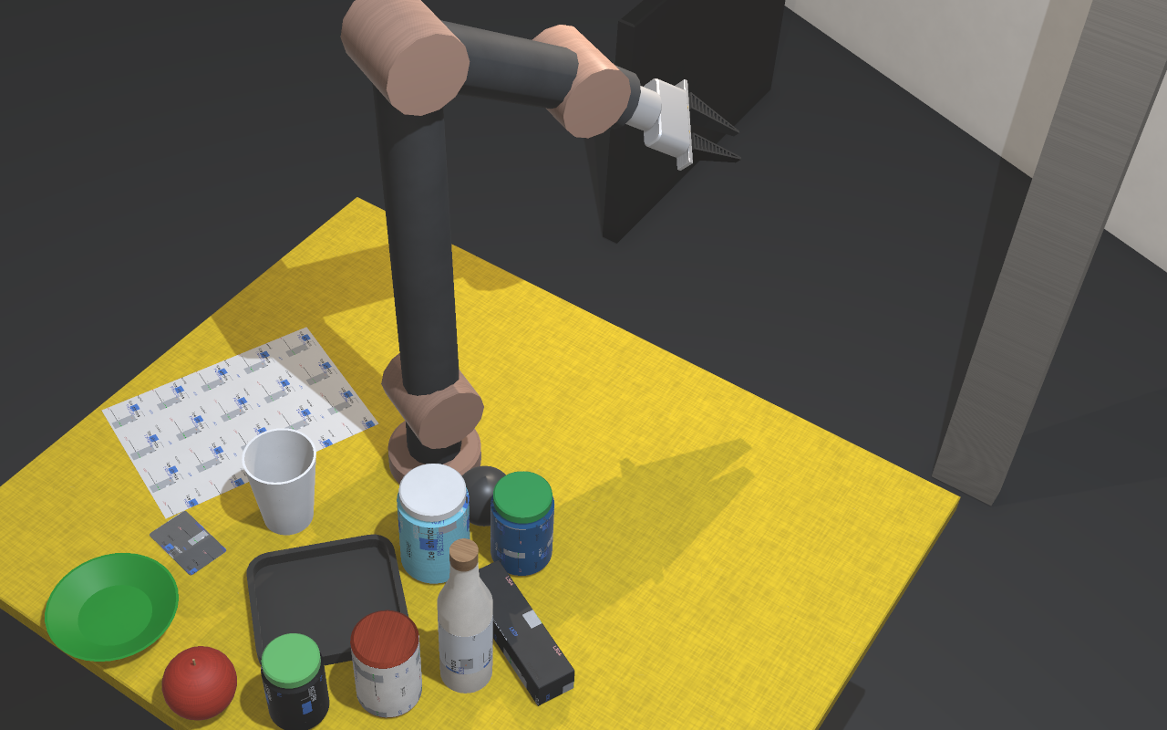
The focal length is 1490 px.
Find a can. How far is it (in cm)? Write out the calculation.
Location: (387, 663)
Edge pixels: (382, 610), (390, 718)
Size in pixels = √((390 − 382)² + (718 − 610)²) = 108 px
Actual size ≈ 12.5 cm
Depth = focal length × actual size / size in pixels = 1490 × 12.5 / 108 = 172.5 cm
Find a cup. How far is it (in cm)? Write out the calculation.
Location: (279, 465)
Edge pixels: (278, 428), (278, 534)
Size in pixels = 534 − 428 = 106 px
Actual size ≈ 13.0 cm
Depth = focal length × actual size / size in pixels = 1490 × 13.0 / 106 = 182.7 cm
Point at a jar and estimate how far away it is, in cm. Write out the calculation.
Location: (294, 682)
Edge pixels: (264, 686), (326, 677)
Size in pixels = √((326 − 264)² + (686 − 677)²) = 63 px
Actual size ≈ 6.6 cm
Depth = focal length × actual size / size in pixels = 1490 × 6.6 / 63 = 156.1 cm
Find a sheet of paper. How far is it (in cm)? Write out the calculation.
Location: (227, 411)
Edge pixels: (134, 464), (340, 372)
Size in pixels = √((340 − 134)² + (464 − 372)²) = 226 px
Actual size ≈ 29.4 cm
Depth = focal length × actual size / size in pixels = 1490 × 29.4 / 226 = 193.8 cm
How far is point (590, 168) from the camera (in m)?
3.756
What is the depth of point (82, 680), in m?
2.689
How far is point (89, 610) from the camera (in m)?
1.737
